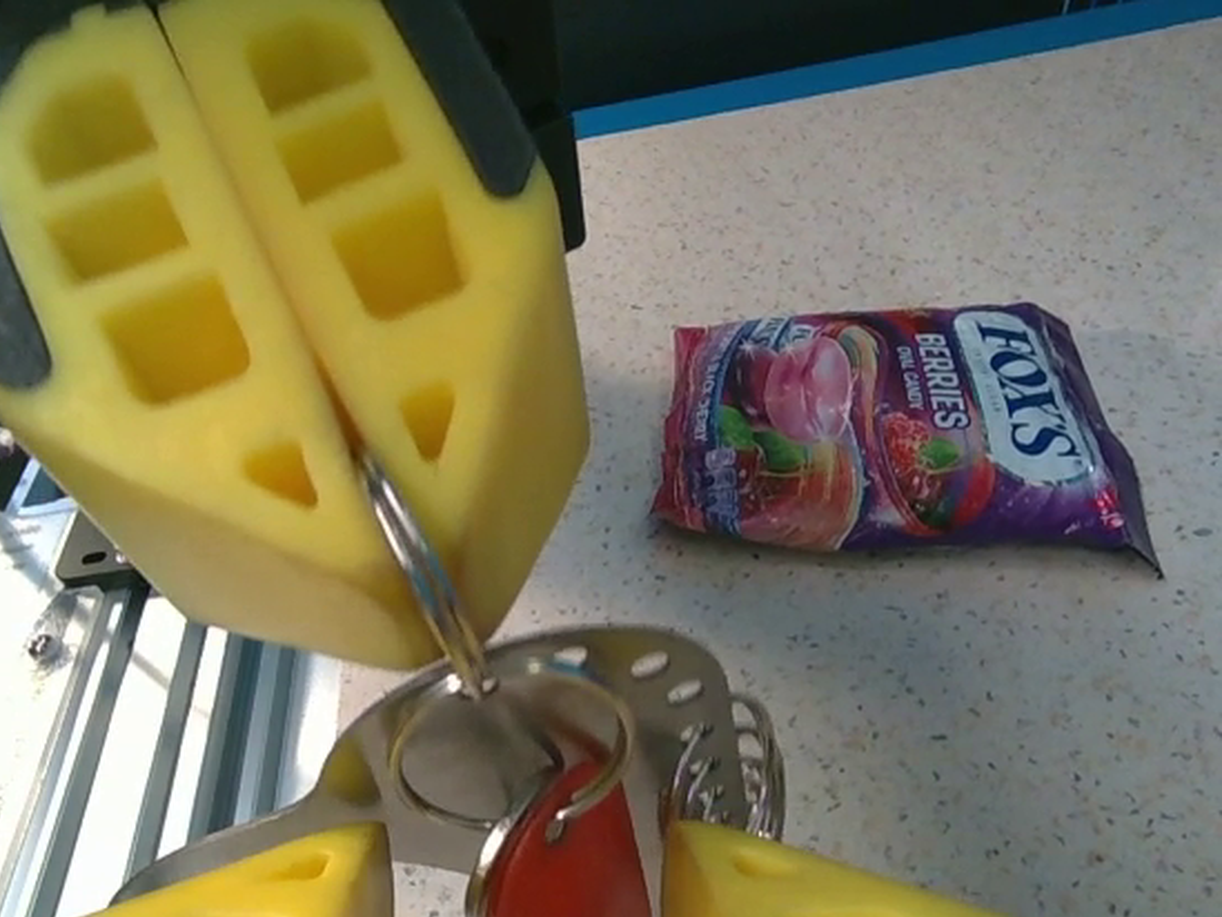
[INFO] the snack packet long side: 0.16 meters
